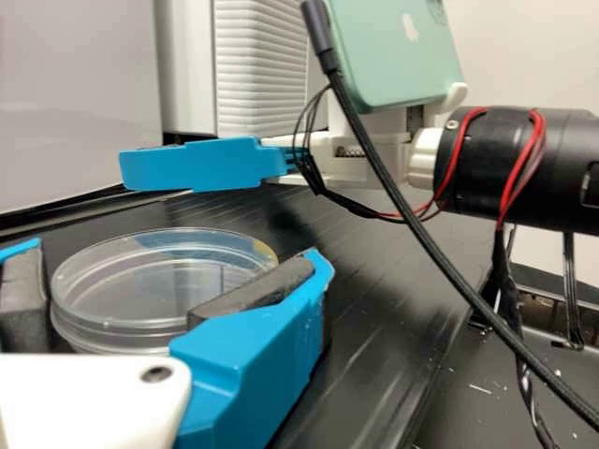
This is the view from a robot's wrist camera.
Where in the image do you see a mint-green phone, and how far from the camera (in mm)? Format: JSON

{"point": [393, 48], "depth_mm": 197}

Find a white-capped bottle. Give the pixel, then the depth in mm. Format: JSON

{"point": null, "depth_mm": null}

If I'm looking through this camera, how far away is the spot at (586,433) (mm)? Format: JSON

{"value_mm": 336}

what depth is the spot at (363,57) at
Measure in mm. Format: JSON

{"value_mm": 168}

